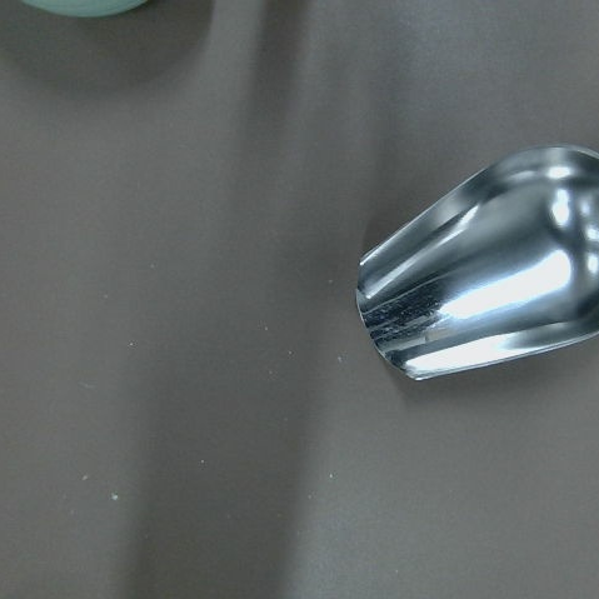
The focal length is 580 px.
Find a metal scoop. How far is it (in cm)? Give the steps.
Location: (530, 256)
Edge pixels: (540, 148), (587, 337)
Apparent size = √((587 − 540)² + (337 − 148)²) = 195 px
Real size ≈ 9.6 cm
Distance = focal length × real size ÷ apparent size = 580 × 9.6 ÷ 195 = 28.6 cm
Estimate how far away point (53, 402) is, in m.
0.319
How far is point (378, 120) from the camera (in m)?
0.325
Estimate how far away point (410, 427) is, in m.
0.316
